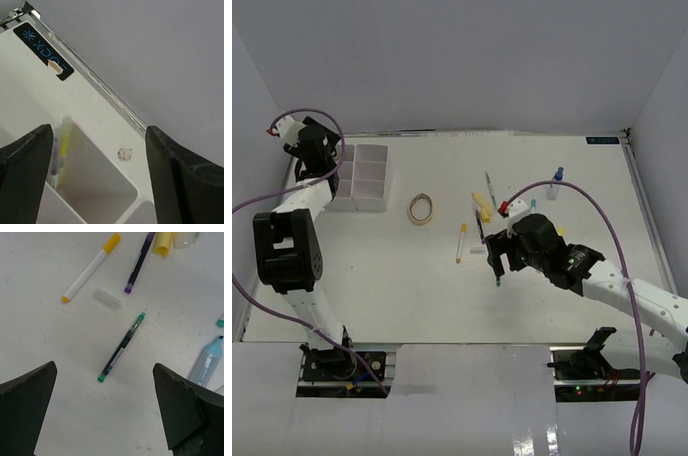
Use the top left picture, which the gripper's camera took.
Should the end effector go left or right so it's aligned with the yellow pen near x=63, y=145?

I'm going with left.

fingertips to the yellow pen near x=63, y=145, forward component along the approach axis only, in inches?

1.1 in ahead.

